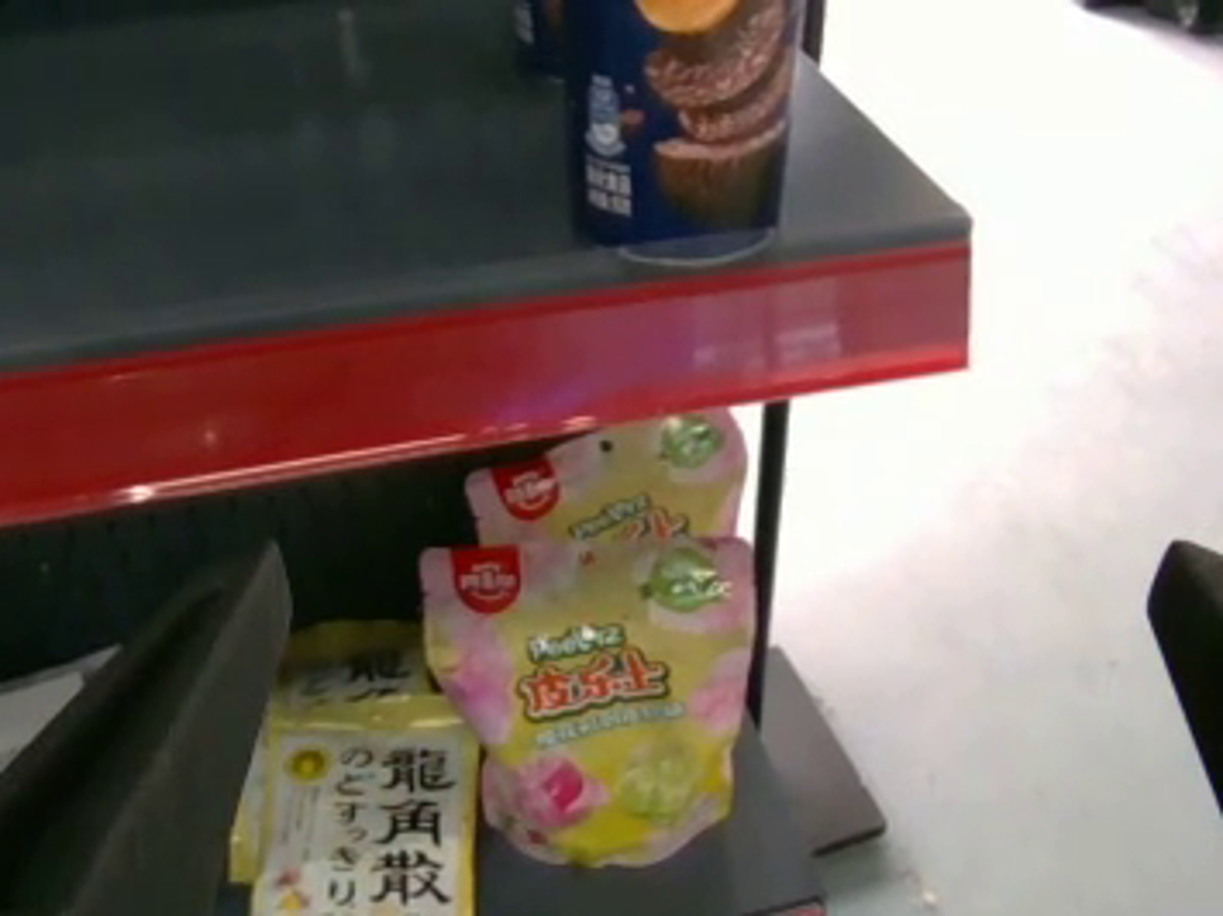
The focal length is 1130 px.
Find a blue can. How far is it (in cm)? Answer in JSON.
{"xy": [680, 67], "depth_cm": 29.7}
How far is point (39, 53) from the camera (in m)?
0.464
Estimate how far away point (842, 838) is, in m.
1.265
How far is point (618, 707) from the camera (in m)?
0.607
